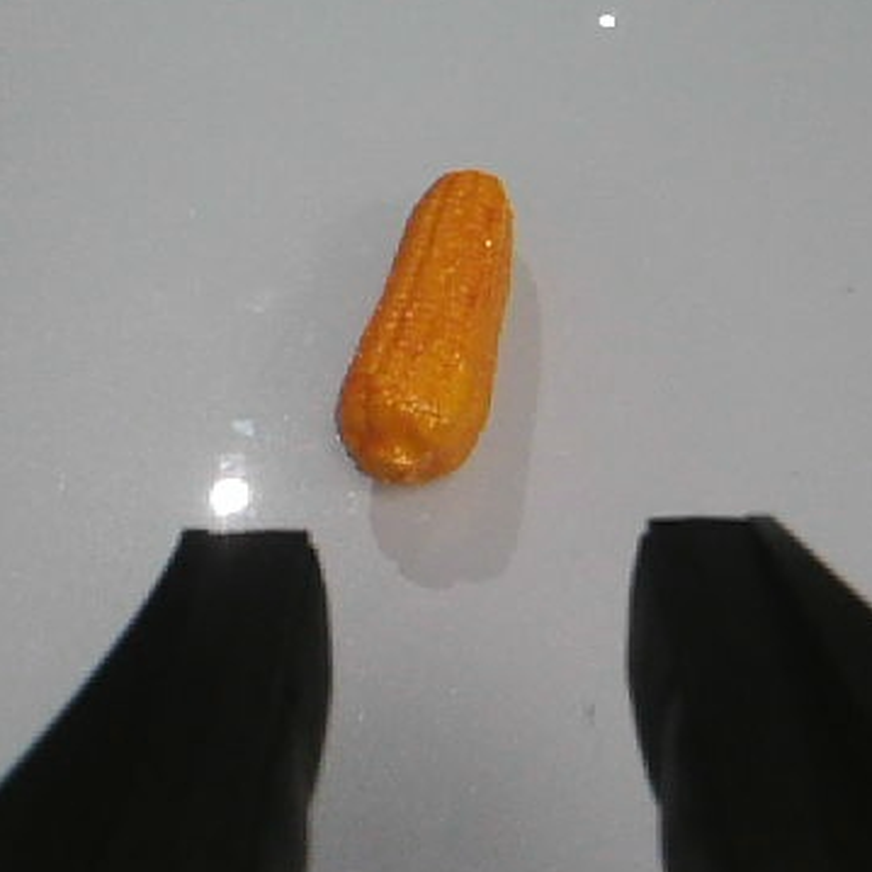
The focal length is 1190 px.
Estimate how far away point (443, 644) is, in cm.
35.6
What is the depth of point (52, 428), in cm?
41.1
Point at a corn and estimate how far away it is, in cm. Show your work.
Location: (423, 365)
Edges: (377, 304), (497, 352)
Apparent size = √((497 - 377)² + (352 - 304)²) = 129 px
Physical size ≈ 4.2 cm
Distance = focal length × physical size / apparent size = 1190 × 4.2 / 129 = 38.7 cm
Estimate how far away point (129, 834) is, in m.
0.075
